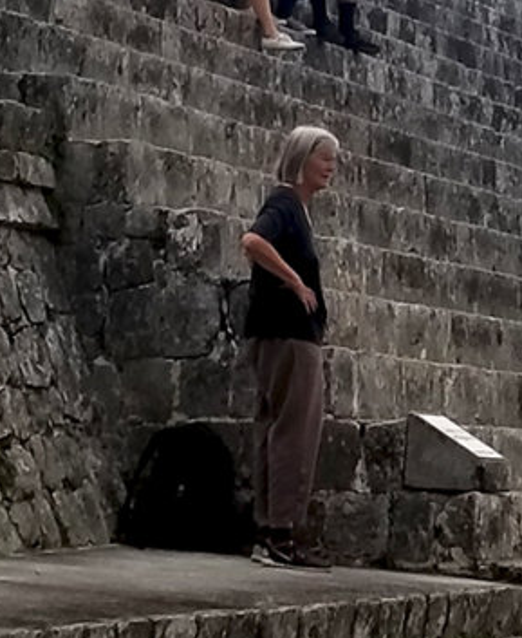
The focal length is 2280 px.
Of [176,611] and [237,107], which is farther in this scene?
[237,107]

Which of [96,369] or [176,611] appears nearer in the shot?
[176,611]

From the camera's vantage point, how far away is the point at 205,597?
235 inches

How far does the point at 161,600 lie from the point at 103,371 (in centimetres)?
233

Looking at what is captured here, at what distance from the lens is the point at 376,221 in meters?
9.97

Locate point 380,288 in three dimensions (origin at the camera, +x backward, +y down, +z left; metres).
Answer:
(-9.35, -0.13, -0.49)

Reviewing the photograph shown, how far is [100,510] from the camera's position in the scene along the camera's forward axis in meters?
7.72

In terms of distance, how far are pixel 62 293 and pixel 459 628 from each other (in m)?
2.14

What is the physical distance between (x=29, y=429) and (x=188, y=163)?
1.53 metres

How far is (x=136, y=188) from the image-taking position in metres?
8.24

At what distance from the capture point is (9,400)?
7.41 m

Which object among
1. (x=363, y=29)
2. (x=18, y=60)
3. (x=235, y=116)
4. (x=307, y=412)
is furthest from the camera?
(x=363, y=29)

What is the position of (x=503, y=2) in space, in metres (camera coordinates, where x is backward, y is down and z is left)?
(-18.01, -2.51, -1.93)

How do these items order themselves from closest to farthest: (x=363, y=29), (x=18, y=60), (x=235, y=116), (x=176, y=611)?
(x=176, y=611), (x=18, y=60), (x=235, y=116), (x=363, y=29)

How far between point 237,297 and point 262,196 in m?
1.18

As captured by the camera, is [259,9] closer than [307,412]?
No

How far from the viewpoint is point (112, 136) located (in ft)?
28.3

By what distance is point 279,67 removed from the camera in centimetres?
1111

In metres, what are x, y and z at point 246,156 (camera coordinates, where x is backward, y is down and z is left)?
(-9.61, -0.69, 0.06)

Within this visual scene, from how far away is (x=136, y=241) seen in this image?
8083 mm

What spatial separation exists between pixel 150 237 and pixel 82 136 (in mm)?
565

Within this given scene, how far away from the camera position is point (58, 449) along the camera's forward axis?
761 cm

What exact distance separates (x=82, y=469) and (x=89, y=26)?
2.76m
